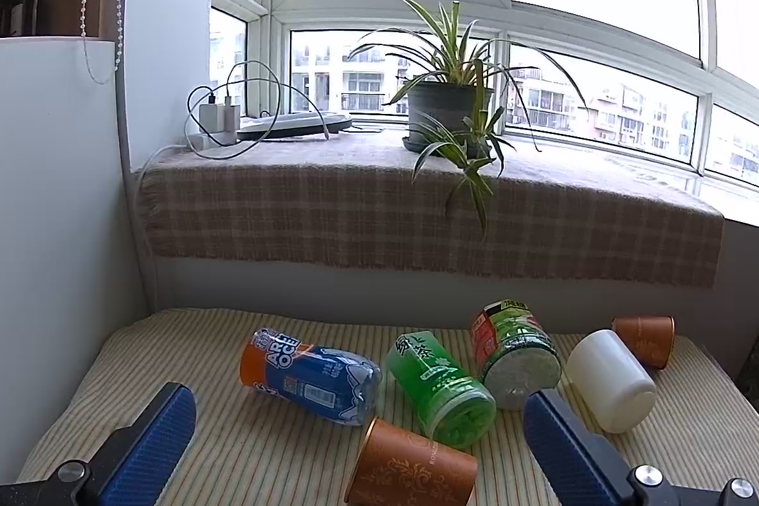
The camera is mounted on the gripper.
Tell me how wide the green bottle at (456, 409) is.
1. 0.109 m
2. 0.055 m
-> 2
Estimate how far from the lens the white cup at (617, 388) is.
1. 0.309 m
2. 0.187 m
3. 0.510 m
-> 1
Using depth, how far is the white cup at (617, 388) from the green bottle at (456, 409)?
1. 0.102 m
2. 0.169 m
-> 2
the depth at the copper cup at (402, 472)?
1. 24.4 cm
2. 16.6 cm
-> 1
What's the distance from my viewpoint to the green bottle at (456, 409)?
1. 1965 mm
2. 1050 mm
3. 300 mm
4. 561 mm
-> 3
